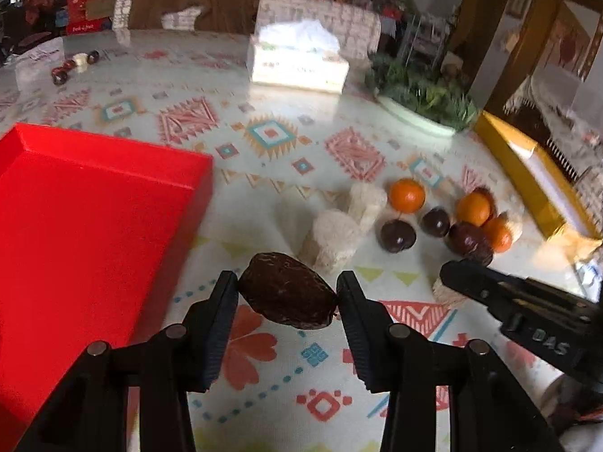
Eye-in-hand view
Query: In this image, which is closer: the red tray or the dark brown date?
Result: The dark brown date
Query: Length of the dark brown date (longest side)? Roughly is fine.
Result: 0.04 meters
